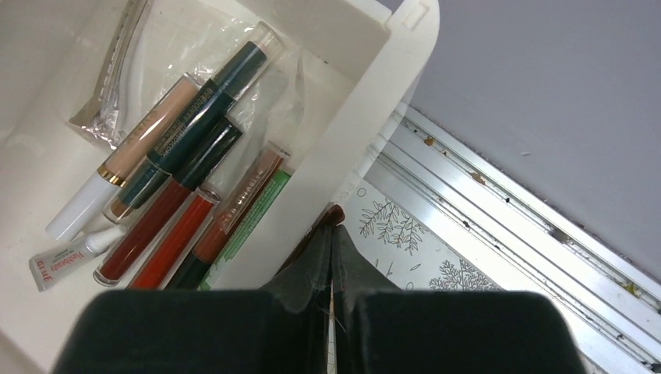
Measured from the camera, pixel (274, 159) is 189 millimeters away.
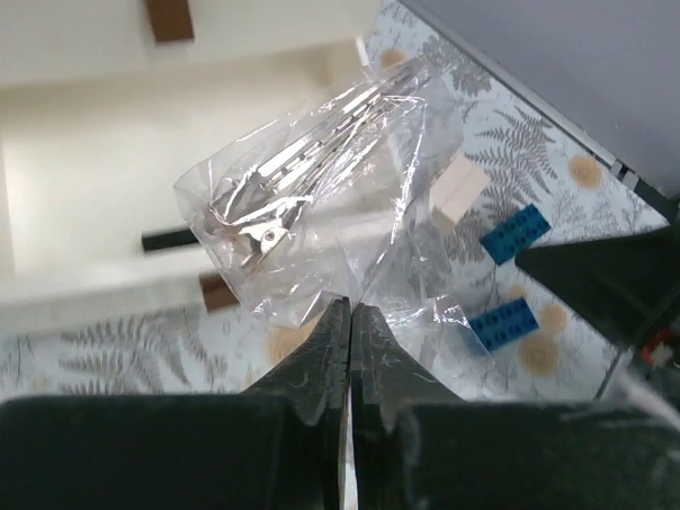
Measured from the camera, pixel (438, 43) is 535 millimeters away.
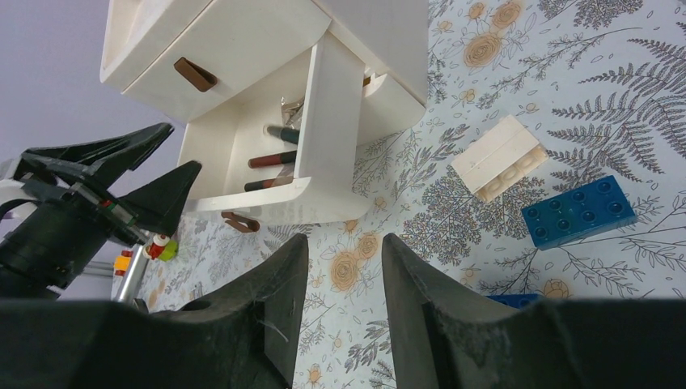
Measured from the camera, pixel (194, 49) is 306 millimeters away.
